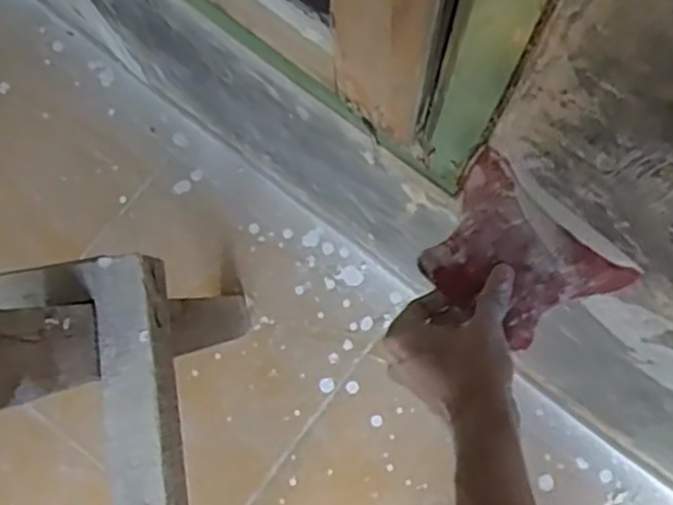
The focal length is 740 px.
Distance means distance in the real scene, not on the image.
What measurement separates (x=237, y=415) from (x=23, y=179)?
0.461 m

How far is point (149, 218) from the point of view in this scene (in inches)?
41.70

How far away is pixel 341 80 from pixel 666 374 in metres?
0.346

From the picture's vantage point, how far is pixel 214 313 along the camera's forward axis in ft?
2.846

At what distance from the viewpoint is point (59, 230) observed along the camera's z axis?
105.1cm

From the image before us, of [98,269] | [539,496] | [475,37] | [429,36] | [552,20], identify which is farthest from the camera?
[539,496]

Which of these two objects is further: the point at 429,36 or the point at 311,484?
the point at 311,484

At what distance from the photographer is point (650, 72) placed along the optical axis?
0.282 m

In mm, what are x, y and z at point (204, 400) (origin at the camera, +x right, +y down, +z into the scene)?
(-179, 201, 1008)

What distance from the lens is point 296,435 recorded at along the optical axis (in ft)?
3.296

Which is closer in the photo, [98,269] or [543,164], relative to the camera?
[543,164]

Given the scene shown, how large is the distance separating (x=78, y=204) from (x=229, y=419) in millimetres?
374

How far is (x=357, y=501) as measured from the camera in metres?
0.987

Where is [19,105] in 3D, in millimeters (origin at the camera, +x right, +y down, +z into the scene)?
(-469, -217, 1104)

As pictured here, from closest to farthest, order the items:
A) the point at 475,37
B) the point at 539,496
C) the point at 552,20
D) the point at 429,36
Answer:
the point at 552,20, the point at 475,37, the point at 429,36, the point at 539,496

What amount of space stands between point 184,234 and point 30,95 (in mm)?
318

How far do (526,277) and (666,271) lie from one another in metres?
0.090

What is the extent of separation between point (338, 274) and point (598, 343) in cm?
46.9

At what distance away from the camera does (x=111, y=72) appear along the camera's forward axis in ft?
3.572

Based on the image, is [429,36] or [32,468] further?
[32,468]

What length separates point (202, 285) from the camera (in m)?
1.034

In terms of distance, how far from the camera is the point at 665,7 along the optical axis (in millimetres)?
248

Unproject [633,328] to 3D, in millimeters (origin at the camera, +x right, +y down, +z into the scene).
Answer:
(221, 56, 542)
